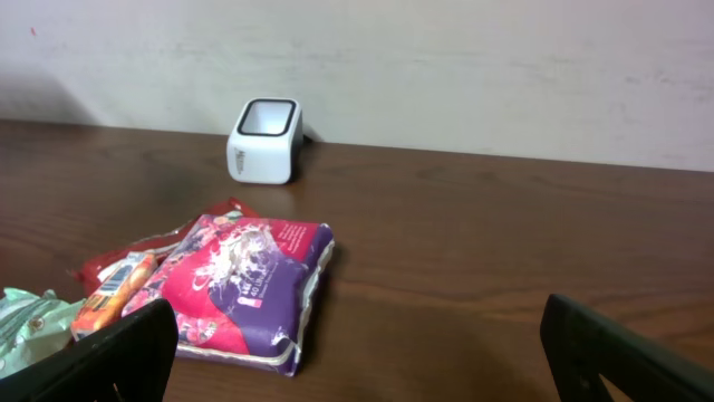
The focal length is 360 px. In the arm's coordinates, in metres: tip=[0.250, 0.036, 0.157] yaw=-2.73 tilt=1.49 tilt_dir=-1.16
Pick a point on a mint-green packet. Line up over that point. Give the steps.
Mint-green packet: pixel (36, 316)
Going straight down, the gripper lands: below the picture
Error right in the picture ≈ -0.227 m
Error up in the picture ≈ 0.113 m
Picture right, in the arm's axes = (cos(yaw), sin(yaw)) = (cos(-2.73), sin(-2.73)) = (-0.916, -0.400)
Picture up, in the arm's axes = (-sin(yaw), cos(yaw)) = (0.400, -0.916)
Move = error right × picture right + error up × picture up = -0.227 × (-0.916, -0.400) + 0.113 × (0.400, -0.916) = (0.253, -0.013) m
Goal = tip + move = (0.250, 0.036) + (0.253, -0.013) = (0.503, 0.023) m
Distance to move = √(0.253² + (-0.013)²) = 0.253 m
Lined up before moving (within 0.02 m)? 0.253 ≥ 0.02, so no
